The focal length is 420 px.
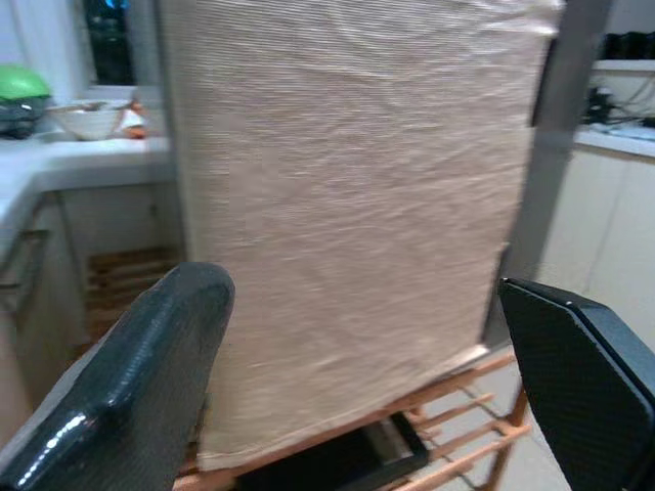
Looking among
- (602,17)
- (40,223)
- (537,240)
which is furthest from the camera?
(40,223)

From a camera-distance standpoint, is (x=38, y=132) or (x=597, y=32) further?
(x=38, y=132)

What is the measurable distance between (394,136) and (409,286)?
0.143 metres

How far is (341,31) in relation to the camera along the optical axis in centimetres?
26.6

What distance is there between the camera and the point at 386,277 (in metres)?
0.367

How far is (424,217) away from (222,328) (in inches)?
11.38

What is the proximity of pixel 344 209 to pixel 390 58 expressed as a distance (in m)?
0.112

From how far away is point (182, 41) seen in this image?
233 millimetres

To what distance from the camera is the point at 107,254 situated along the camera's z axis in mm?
797

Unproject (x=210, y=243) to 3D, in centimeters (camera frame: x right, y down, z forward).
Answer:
(-8.4, 0.0, 28.6)

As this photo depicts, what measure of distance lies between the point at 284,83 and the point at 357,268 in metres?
0.159

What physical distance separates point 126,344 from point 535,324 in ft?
0.254

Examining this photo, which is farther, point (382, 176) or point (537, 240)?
point (537, 240)

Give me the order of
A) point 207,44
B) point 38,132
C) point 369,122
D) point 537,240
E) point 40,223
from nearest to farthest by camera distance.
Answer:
point 207,44 → point 369,122 → point 537,240 → point 40,223 → point 38,132

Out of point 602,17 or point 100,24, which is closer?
point 602,17

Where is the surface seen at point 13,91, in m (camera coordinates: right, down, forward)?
(-0.684, -0.328, 0.883)

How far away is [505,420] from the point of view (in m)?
0.655

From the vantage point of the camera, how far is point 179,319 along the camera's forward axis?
6.9 centimetres

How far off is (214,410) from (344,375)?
121 mm

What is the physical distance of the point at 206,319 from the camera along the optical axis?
0.268 ft

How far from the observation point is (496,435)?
0.649 metres

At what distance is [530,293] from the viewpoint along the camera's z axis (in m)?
0.090

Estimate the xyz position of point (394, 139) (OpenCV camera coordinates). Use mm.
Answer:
(48, -80, 316)
